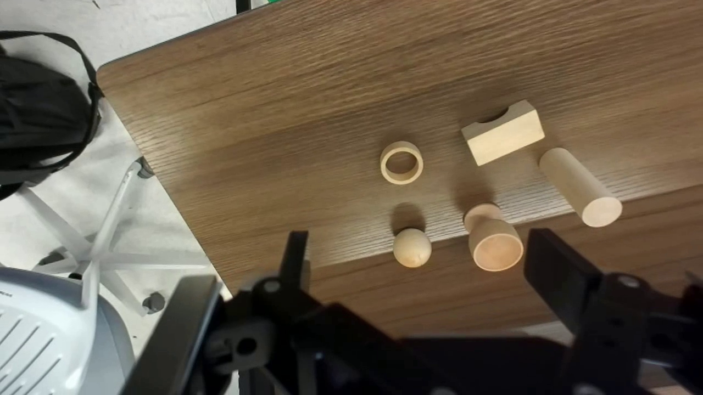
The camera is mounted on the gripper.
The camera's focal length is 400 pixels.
Measured across, the arched block comes to 3 cm.
The distance between the camera and the arched block comes out to 35 cm.
The upright cylinder peg appears at a camera distance of 33 cm.
